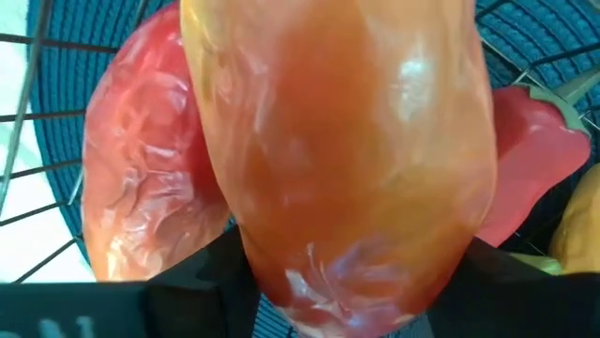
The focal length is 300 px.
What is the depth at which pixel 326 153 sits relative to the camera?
0.198 feet

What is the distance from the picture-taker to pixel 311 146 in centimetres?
6.0

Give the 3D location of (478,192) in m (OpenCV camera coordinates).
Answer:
(0.040, 0.005, 0.069)

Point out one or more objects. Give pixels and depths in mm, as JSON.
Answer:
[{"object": "orange-red pepper", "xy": [347, 160], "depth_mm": 60}]

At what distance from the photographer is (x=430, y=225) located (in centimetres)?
6.8

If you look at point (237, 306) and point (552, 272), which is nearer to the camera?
point (237, 306)

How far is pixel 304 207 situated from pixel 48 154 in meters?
0.192

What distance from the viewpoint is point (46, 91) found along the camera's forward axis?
6.44 inches

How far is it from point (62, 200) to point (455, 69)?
228mm

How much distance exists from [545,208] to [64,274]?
0.971 feet

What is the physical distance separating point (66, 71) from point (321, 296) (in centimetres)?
17.5

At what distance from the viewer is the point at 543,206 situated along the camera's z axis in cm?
12.8

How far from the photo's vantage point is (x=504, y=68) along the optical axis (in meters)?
0.118

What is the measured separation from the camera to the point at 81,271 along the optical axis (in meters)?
0.211

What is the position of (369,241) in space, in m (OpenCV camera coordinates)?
(0.014, 0.015, 0.066)

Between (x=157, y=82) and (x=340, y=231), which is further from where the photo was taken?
(x=157, y=82)

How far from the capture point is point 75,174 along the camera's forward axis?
0.180 metres

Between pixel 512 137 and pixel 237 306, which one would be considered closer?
pixel 237 306
